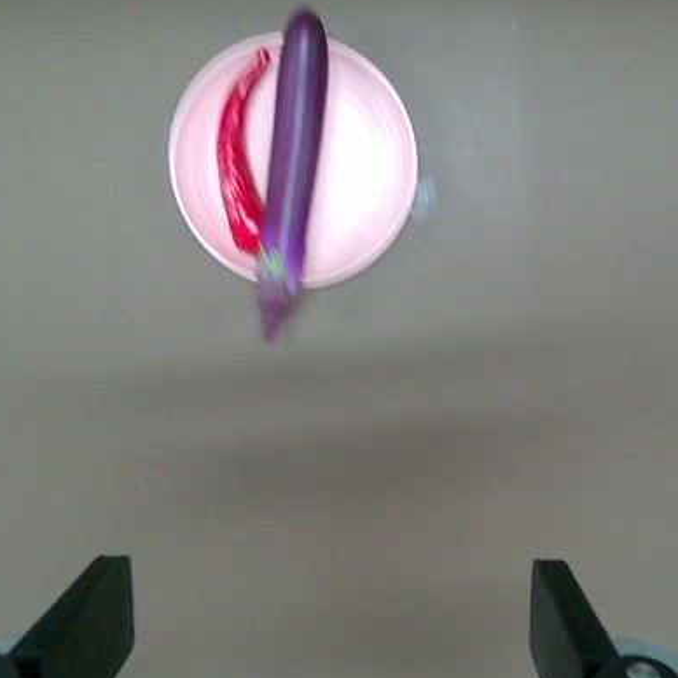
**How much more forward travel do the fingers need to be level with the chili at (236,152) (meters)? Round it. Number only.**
0.39

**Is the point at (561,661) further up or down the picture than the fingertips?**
down

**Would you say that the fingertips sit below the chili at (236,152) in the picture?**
yes

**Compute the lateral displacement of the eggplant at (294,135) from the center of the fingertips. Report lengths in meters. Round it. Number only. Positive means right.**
-0.05

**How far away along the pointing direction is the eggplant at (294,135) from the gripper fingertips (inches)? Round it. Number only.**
14

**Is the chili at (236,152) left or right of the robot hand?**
left

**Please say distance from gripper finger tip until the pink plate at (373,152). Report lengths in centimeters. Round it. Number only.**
44

